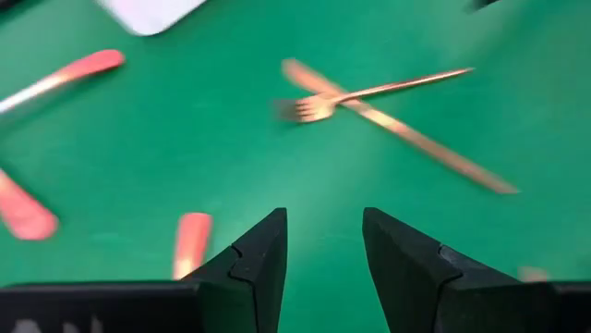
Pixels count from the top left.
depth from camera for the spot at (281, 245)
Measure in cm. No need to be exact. 9 cm from the camera.
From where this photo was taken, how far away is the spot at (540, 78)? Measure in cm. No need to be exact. 27 cm or so.
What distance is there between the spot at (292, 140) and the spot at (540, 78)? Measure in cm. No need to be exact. Close to 24 cm.
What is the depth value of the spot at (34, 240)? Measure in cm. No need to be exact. Roughly 22 cm.
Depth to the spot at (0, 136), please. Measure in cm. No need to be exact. I'd estimate 26 cm.
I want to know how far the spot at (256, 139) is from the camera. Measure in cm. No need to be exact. Roughly 26 cm from the viewpoint.
